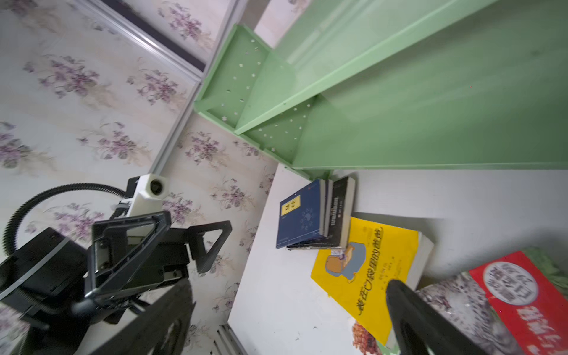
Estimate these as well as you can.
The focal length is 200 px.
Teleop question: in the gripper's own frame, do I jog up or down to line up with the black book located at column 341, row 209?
down
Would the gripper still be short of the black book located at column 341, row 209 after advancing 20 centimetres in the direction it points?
Yes.
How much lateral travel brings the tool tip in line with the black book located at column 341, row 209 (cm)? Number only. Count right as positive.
11.6
